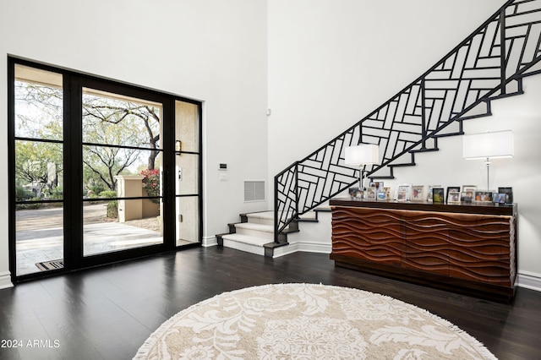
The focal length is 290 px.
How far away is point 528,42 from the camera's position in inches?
143

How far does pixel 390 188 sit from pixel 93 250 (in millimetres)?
4170

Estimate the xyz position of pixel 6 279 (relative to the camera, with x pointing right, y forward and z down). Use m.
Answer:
(-2.90, 3.16, 1.09)

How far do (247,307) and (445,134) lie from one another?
9.99 feet

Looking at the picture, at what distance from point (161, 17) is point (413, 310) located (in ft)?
16.9

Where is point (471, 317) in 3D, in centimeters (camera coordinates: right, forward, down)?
(169, 241, 115)

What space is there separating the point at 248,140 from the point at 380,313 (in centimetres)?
424

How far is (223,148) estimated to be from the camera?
548cm

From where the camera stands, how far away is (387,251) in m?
3.47

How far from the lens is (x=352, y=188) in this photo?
4.15 m

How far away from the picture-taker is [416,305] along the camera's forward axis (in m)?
2.64

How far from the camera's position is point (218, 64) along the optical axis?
538 cm

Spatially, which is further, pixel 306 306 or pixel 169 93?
pixel 169 93

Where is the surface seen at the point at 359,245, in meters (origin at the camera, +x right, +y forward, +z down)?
(1.15, 3.71, 0.85)

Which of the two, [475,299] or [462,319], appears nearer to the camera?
[462,319]

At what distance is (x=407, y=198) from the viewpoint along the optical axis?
3.57 metres

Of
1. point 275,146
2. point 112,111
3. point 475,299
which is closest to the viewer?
point 475,299

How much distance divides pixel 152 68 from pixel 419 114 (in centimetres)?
423

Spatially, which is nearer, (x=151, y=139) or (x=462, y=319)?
(x=462, y=319)

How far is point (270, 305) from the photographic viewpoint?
263 centimetres

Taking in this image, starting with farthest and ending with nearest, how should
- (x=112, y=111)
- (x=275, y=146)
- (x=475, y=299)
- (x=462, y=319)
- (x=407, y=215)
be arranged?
(x=275, y=146)
(x=112, y=111)
(x=407, y=215)
(x=475, y=299)
(x=462, y=319)

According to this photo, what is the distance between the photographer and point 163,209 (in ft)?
15.4

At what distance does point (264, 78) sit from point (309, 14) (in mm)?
1531
